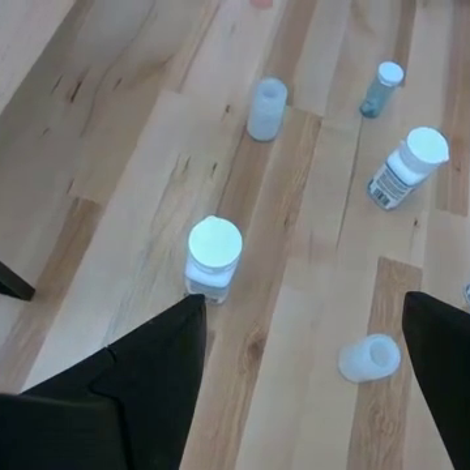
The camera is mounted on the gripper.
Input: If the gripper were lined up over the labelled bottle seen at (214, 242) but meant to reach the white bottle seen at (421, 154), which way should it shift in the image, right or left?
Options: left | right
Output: right
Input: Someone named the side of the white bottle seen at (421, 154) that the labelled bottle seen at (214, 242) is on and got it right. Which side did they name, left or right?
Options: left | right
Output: left
